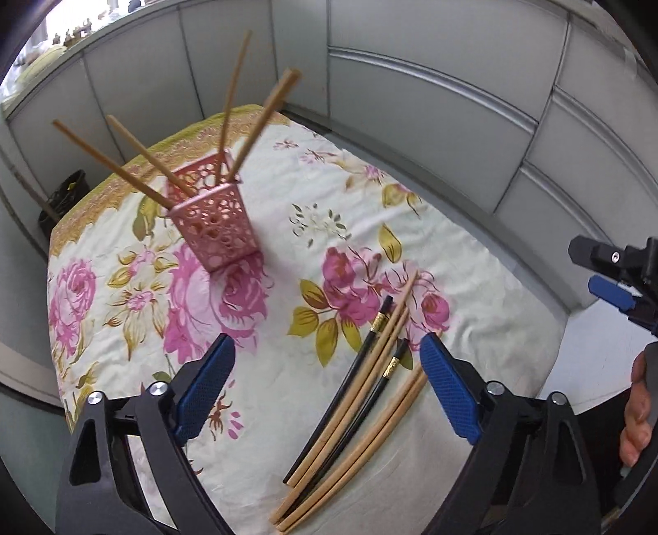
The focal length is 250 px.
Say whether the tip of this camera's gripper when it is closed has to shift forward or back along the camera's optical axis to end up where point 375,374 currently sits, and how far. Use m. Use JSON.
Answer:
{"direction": "forward", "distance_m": 0.072}

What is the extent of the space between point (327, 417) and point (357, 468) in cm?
5.2

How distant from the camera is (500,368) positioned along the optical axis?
0.196 m

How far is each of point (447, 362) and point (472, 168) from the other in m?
0.697

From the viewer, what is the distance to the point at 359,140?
915 millimetres

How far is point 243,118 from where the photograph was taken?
0.469 m

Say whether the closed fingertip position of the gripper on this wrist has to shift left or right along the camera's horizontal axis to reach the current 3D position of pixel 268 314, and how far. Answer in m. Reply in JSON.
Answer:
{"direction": "left", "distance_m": 0.059}

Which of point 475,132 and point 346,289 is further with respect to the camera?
point 475,132

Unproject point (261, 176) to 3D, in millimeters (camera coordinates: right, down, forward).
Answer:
(-102, -140, 357)

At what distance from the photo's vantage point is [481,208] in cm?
64.4

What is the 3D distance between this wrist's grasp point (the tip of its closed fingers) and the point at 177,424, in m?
0.089

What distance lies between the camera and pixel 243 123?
0.450m

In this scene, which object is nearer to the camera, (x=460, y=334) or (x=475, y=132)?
(x=460, y=334)

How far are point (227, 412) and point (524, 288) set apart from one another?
1.140 ft

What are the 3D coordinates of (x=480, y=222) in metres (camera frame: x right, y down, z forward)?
(0.485, -0.151, 0.701)

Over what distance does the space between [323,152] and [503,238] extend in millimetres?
617

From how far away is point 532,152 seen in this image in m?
0.409

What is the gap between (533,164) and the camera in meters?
0.427

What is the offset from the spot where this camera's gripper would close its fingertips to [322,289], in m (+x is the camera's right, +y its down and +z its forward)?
(-0.006, -0.015, 0.123)

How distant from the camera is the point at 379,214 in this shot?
30.5 cm

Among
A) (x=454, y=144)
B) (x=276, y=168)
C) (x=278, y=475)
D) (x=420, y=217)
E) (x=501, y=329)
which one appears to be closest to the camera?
(x=278, y=475)

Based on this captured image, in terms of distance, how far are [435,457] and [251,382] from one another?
178mm

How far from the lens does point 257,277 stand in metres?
0.263

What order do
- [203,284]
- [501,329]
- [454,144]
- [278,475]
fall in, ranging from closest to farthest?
[278,475] < [501,329] < [203,284] < [454,144]

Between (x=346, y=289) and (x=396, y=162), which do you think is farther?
(x=396, y=162)

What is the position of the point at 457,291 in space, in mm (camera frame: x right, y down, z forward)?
(136, 23, 245)

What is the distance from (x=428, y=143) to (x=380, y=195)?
496 millimetres
